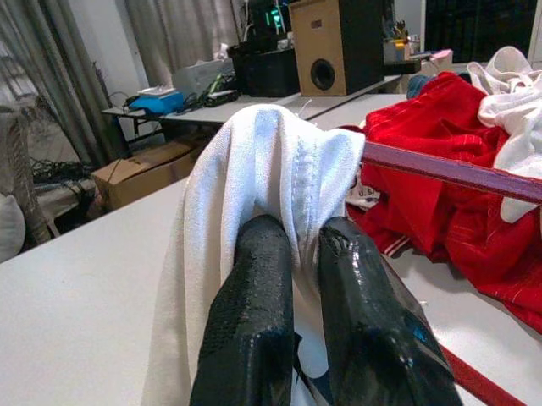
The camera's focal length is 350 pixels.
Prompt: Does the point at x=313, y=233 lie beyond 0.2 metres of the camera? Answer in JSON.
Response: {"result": false}

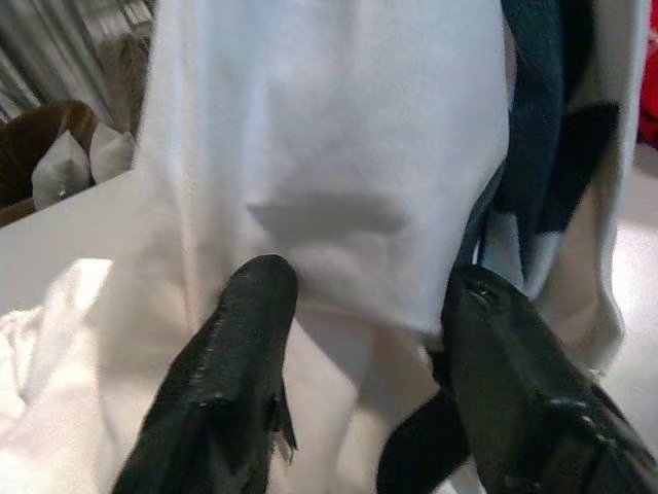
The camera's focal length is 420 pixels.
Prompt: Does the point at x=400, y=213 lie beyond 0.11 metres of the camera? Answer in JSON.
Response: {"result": false}

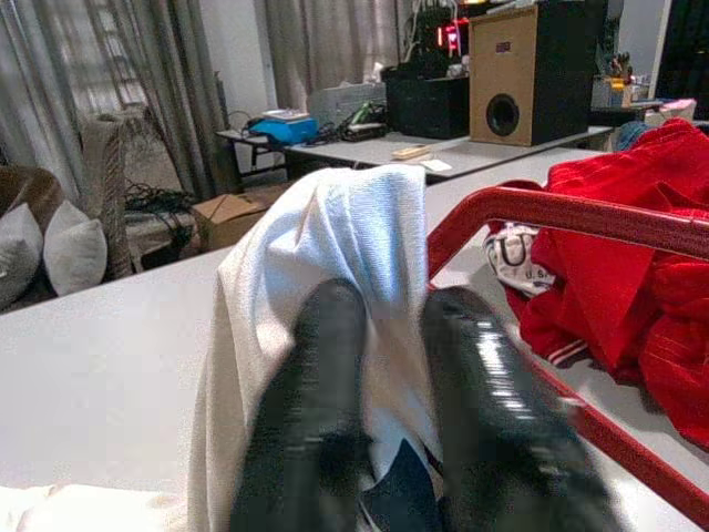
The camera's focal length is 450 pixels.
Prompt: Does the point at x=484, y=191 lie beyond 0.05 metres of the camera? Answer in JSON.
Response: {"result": true}

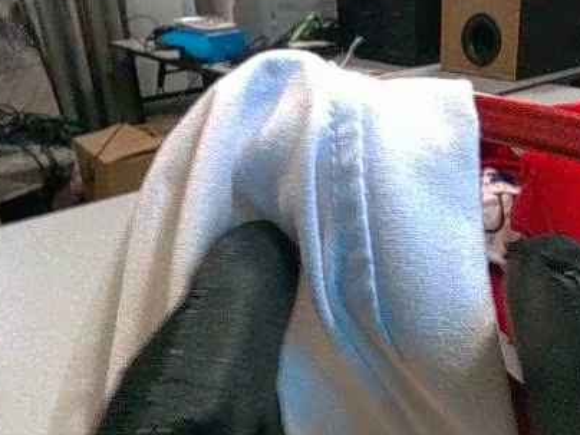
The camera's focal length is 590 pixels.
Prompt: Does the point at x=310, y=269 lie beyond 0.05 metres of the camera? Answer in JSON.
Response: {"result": true}

